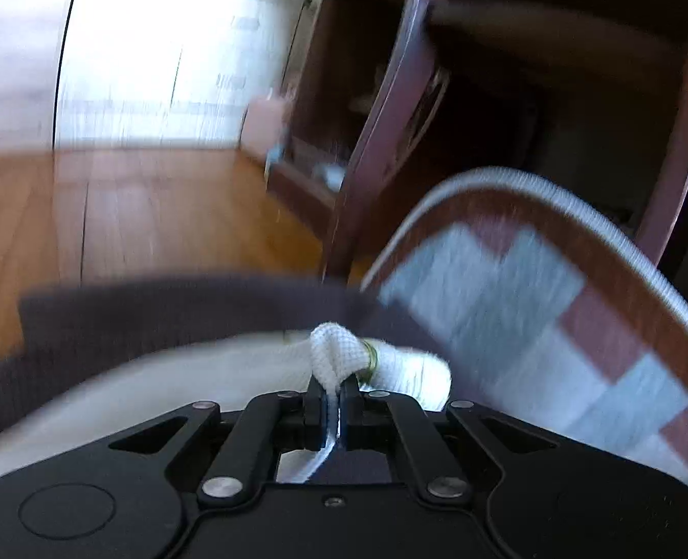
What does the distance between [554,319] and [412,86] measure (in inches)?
13.40

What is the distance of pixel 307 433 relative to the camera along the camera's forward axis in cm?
9.0

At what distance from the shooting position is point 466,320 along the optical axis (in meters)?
0.331

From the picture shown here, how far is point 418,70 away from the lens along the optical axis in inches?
17.18

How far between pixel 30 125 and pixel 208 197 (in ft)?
2.551

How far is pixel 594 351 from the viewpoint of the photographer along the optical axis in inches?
9.87

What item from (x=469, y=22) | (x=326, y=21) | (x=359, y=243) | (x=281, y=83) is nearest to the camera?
(x=469, y=22)

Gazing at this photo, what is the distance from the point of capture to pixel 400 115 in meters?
0.460

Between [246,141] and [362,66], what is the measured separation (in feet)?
1.777

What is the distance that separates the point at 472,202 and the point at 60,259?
0.516m

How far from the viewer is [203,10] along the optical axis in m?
0.933

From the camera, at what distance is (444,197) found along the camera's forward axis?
1.147ft

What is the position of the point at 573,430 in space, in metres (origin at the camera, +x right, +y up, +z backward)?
(0.196, -0.125, -0.259)

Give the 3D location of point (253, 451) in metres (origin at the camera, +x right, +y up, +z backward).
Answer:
(-0.017, -0.033, -0.066)

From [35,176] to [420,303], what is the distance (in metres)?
0.854

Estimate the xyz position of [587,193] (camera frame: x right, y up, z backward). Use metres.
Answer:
(0.457, 0.165, -0.592)

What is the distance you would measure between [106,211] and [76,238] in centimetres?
11.0

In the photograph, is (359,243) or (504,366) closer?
(504,366)

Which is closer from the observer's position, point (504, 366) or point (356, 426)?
point (356, 426)

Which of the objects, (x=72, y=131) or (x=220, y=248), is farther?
(x=72, y=131)

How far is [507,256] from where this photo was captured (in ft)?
1.001

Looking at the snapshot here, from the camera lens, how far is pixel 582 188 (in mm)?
597

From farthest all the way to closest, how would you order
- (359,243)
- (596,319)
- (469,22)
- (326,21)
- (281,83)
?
(281,83)
(326,21)
(359,243)
(469,22)
(596,319)
